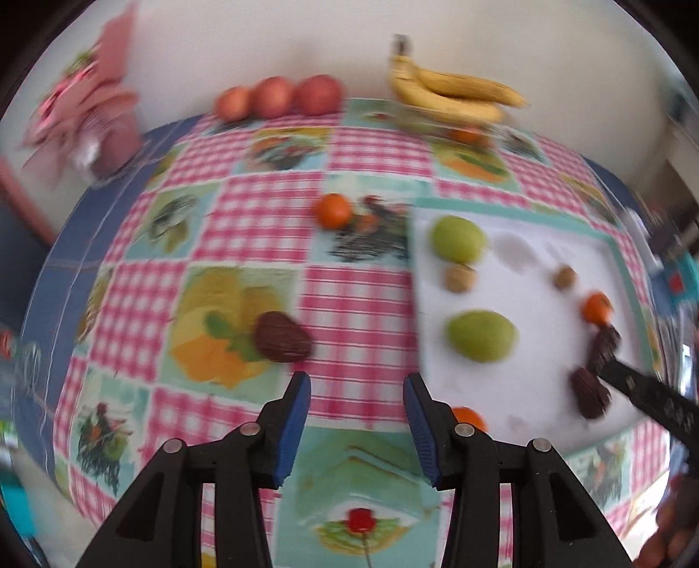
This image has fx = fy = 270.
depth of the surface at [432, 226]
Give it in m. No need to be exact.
Estimated at 0.21 m.
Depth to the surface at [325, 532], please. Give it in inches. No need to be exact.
Somewhere near 5 in.
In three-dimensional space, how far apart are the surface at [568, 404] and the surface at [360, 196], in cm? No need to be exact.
I'd say 29 cm.
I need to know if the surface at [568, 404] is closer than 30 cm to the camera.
Yes
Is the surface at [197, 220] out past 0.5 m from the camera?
No
